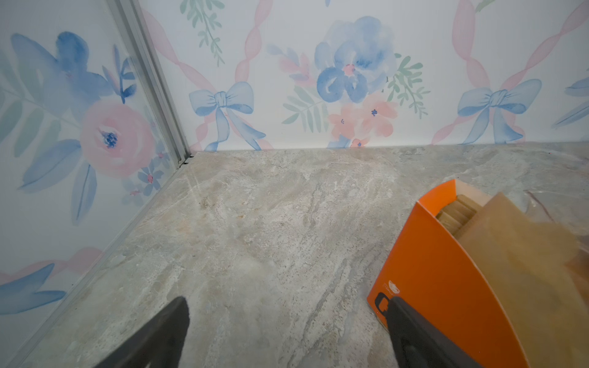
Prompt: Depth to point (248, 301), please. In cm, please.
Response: around 21.2 cm

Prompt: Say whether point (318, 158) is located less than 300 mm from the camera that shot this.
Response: no

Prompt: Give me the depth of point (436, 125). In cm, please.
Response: around 45.7 cm

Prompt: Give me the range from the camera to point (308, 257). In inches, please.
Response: around 9.8 in

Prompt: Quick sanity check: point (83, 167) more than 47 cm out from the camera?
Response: no

